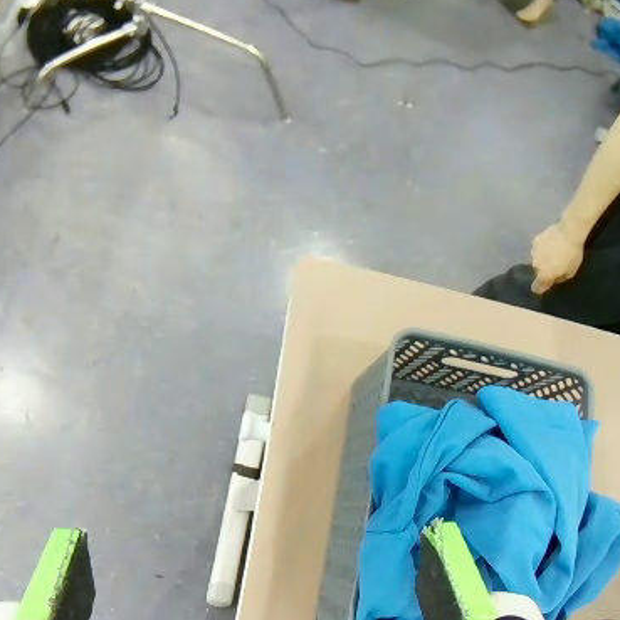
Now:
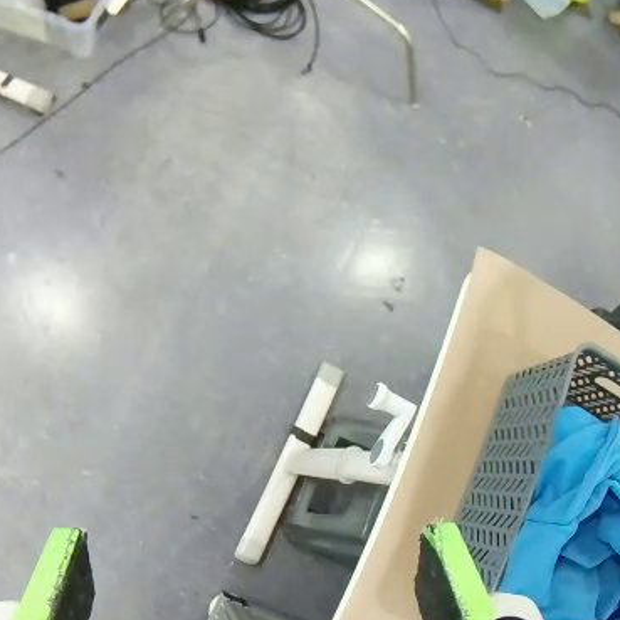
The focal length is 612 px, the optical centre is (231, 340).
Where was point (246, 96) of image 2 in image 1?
[119, 155]
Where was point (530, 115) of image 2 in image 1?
[409, 96]
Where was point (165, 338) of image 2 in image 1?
[90, 408]
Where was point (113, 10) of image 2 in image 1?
out of view
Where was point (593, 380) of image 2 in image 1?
[441, 362]
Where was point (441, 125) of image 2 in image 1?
[318, 131]
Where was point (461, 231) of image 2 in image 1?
[361, 230]
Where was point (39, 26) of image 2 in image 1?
out of view
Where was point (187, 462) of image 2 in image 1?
[138, 523]
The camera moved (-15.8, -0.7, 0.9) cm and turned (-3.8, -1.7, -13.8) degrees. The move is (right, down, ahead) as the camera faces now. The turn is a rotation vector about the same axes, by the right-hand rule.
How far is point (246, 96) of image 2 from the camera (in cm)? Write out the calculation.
Match in image 1: (119, 155)
Lens distortion: too large to triangulate
Depth ≈ 157.1 cm
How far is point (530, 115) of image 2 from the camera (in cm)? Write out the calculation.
Match in image 1: (409, 96)
Lens distortion: too large to triangulate
Depth ≈ 172.2 cm
